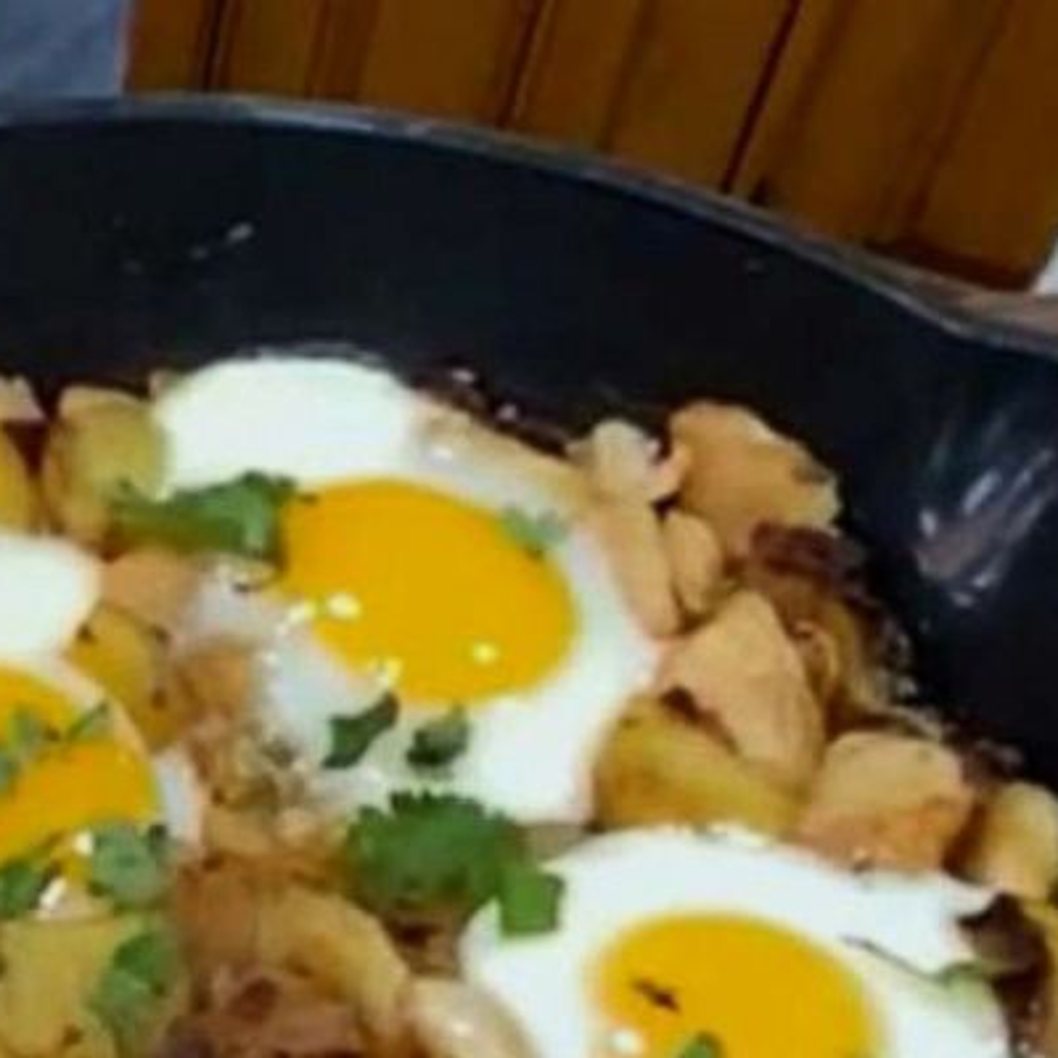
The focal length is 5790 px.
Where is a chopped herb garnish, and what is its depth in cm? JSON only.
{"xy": [448, 860], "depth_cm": 73.5}
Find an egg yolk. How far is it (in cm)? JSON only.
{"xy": [25, 776], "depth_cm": 73.0}
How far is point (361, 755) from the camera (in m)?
0.755
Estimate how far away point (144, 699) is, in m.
0.748
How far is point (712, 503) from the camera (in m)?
0.778
